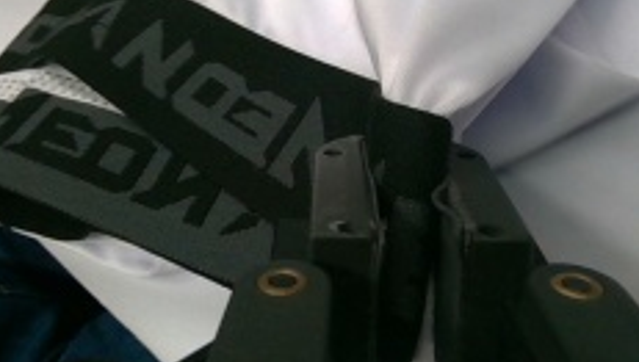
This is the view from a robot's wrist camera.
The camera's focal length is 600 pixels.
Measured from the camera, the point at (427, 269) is 86 millimetres away.
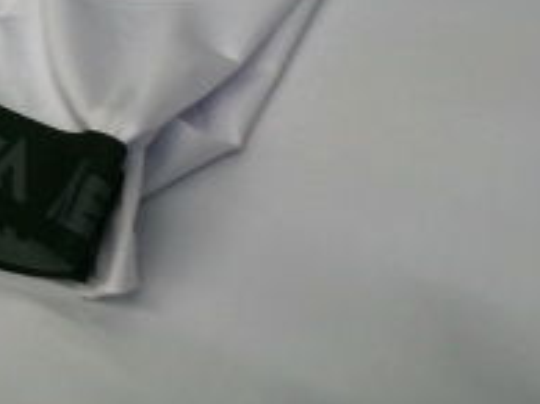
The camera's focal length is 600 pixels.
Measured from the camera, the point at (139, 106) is 191 millimetres away.
